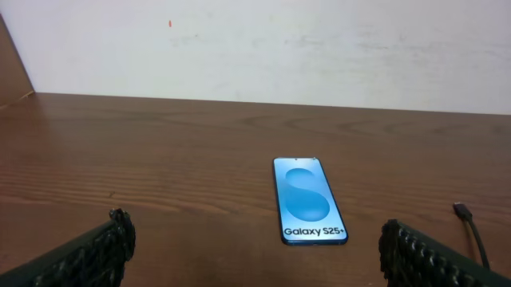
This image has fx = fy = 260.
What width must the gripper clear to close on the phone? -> roughly 7.3 cm
